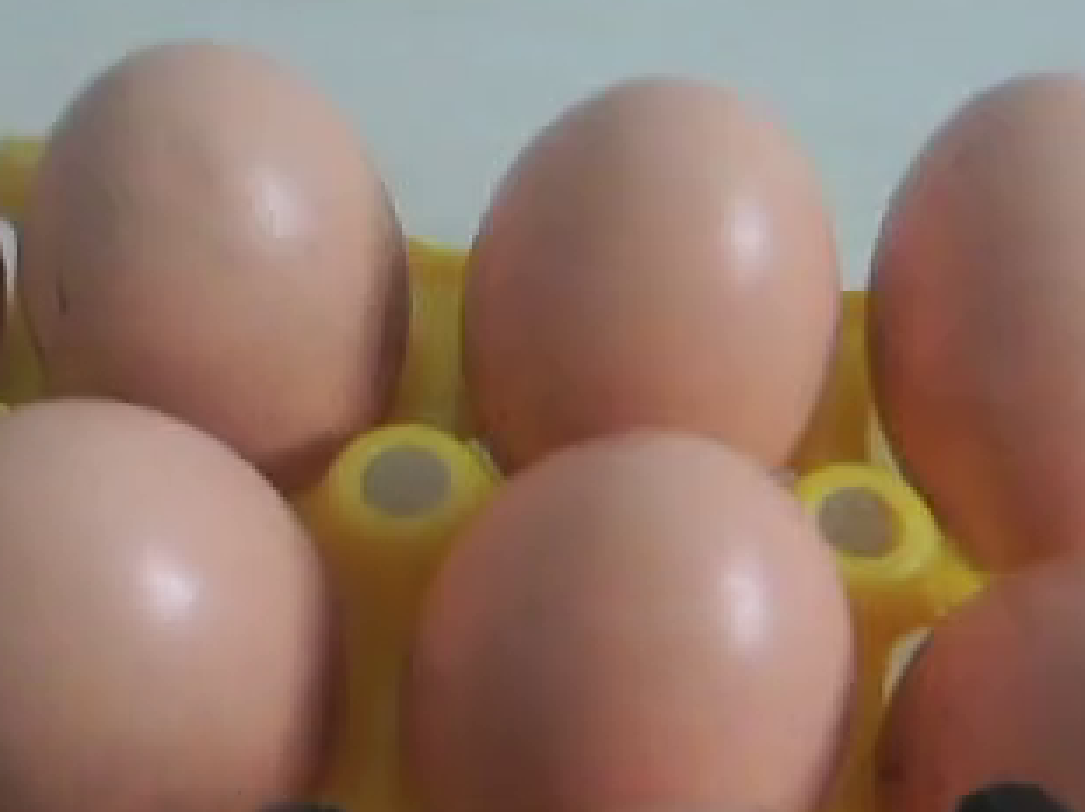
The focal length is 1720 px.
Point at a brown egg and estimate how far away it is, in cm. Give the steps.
Location: (652, 285)
Opposite edges: (467, 271), (838, 271)
Span in pixels = 838 - 467 = 371 px
Real span ≈ 3.9 cm
Distance from the camera = focal length × real span / span in pixels = 1720 × 3.9 / 371 = 18.1 cm
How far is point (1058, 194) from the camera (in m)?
0.176
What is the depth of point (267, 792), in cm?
15.5
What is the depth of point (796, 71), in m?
0.288
